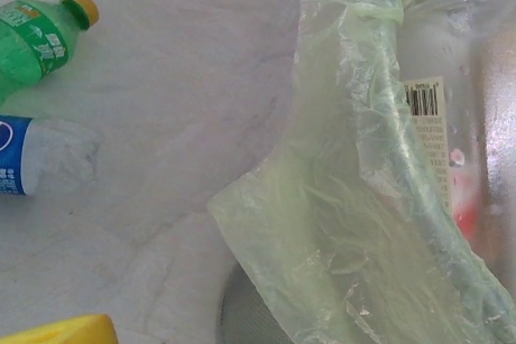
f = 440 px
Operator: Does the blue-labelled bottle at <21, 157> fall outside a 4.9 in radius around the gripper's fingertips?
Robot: Yes
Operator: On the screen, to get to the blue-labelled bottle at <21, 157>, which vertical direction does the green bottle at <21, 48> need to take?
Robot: Down
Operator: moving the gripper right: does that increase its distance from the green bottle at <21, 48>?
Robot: Yes
